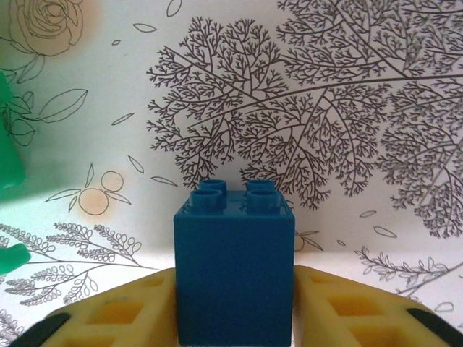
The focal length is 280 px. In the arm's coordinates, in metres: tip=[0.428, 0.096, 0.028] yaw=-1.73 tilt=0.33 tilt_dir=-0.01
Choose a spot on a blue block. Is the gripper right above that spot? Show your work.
Blue block: at (235, 268)
Going straight down, the gripper lands at: (237, 280)
Gap right in the image ~ 0.000 m
Gap up in the image ~ 0.011 m
Image right, in the arm's axes = (cos(yaw), sin(yaw)) = (cos(-1.73), sin(-1.73)) = (-0.159, -0.987)
Image up, in the arm's axes = (-sin(yaw), cos(yaw)) = (0.987, -0.159)
Move = gap right * image right + gap up * image up = 0.000 * (-0.159, -0.987) + 0.011 * (0.987, -0.159) = (0.011, -0.002) m
New position = tip + move = (0.428, 0.096) + (0.011, -0.002) = (0.439, 0.094) m
Distance to move = sqrt(0.011**2 + (-0.002)**2) = 0.011 m
Lined up (within 0.02 m)? 0.011 < 0.02, so yes
